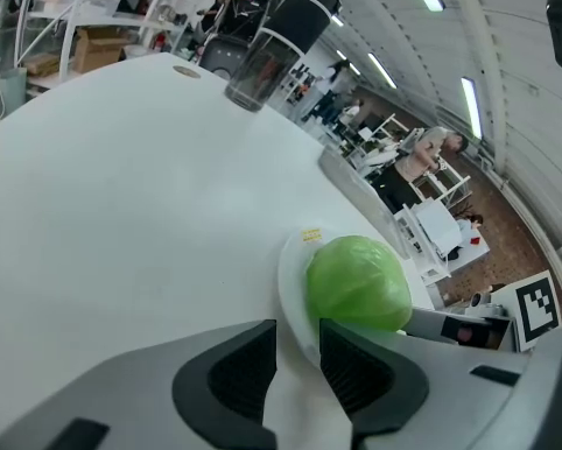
The cabbage near [358, 281] lies at roughly 10.3 cm from the camera.
The spot at pixel [352, 125] lies at roughly 505.2 cm from the camera.
The direct distance between the spot at pixel [210, 267] and the cabbage near [358, 281] works out to 9.9 cm.
The z-distance from the camera to the spot at pixel [234, 294] is 11.4 cm.
Checking the spot at pixel [194, 315] against the spot at pixel [210, 267], the one with less depth is the spot at pixel [194, 315].
The spot at pixel [344, 176] lies at roughly 43.6 cm from the camera.
